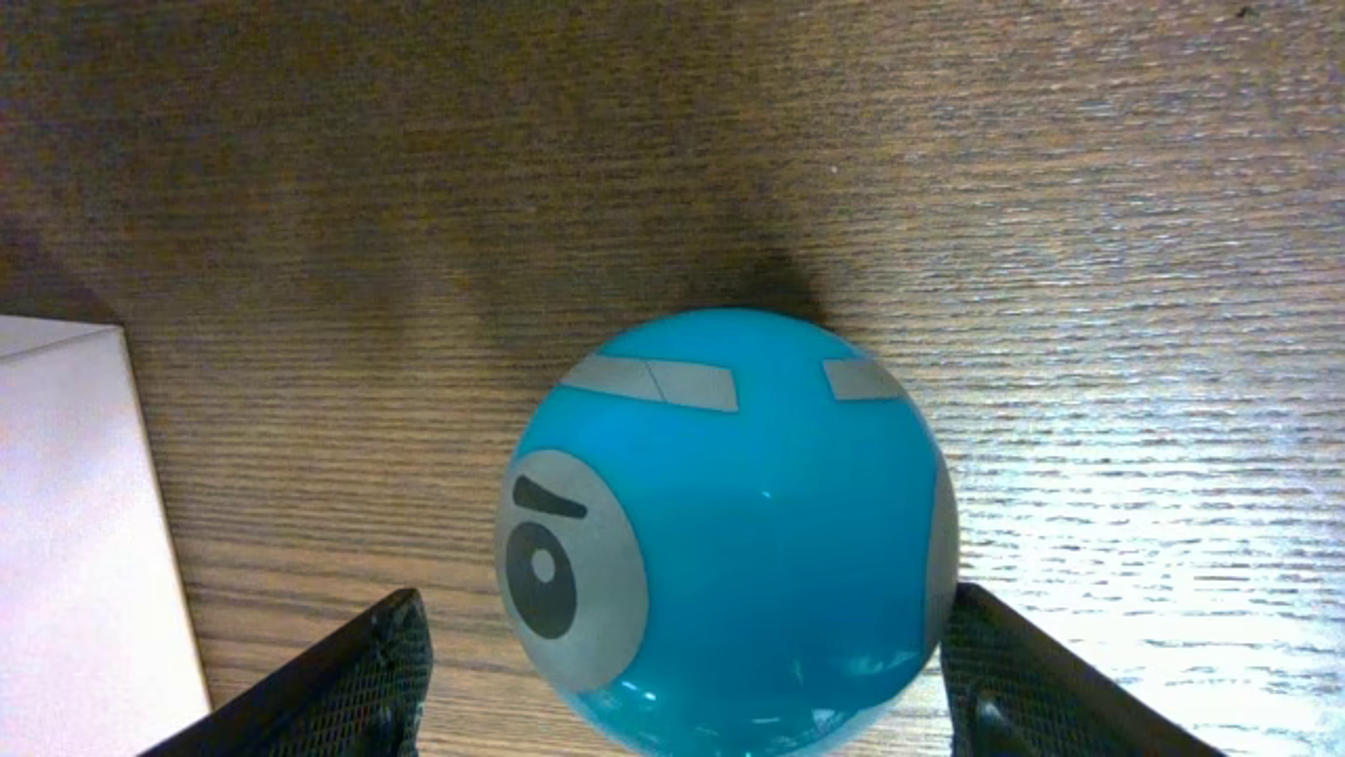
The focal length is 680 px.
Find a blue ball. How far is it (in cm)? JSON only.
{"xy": [726, 522], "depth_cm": 7.3}
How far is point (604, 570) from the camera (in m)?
0.075
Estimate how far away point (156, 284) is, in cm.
13.4
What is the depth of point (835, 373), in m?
0.080
